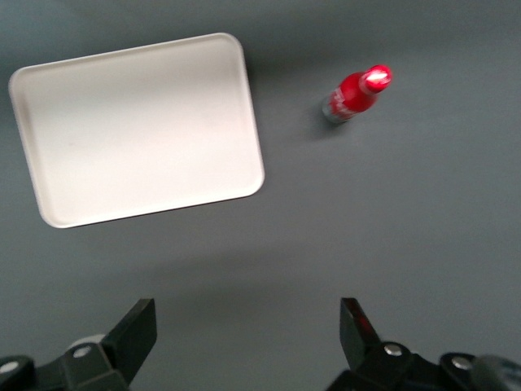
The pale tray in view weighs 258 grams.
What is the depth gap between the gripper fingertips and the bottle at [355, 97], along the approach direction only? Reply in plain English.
Still 25.7 cm.
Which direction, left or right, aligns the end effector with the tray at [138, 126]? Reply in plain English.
The tray at [138, 126]? left.
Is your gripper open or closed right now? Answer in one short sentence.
My gripper is open.
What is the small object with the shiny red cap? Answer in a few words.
A small bottle
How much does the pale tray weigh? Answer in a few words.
258 grams
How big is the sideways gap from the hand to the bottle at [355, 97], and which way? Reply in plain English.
Around 12.2 cm to the right.
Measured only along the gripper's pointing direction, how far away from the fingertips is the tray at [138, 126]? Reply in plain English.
38.0 cm more.
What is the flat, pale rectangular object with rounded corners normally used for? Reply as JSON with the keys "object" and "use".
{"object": "tray", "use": "holding or carrying items"}
